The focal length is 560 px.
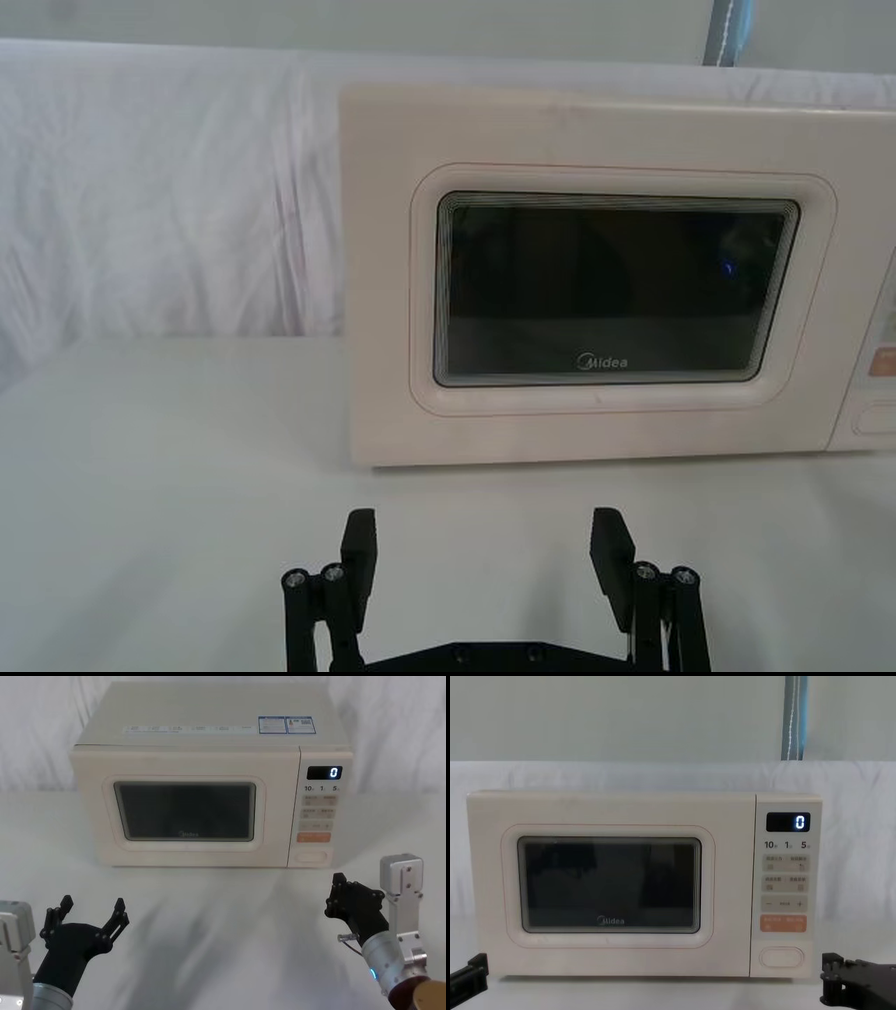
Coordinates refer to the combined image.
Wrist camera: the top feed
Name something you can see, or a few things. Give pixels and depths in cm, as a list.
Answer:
- cream microwave door (616, 295): 35.4 cm

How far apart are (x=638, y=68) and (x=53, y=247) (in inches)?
27.88

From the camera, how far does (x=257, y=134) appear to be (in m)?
0.614

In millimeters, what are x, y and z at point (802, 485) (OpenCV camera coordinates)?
(252, 106, 395)

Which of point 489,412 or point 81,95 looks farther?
point 81,95

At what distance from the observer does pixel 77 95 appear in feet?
1.914

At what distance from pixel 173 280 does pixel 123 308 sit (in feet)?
0.232

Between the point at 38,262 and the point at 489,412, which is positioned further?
the point at 38,262

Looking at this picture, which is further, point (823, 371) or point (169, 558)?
point (823, 371)

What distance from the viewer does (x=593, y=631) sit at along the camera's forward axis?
284 millimetres

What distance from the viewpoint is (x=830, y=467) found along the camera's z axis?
0.413m

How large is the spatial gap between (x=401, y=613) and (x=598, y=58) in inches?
33.86

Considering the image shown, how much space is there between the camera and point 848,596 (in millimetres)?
308

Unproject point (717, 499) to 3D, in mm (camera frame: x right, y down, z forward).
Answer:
(182, 111, 378)

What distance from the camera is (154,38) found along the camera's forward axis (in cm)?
78.9

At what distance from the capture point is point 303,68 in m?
0.601

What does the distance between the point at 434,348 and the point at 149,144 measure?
18.31 inches

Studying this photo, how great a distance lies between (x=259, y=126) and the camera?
24.05 inches
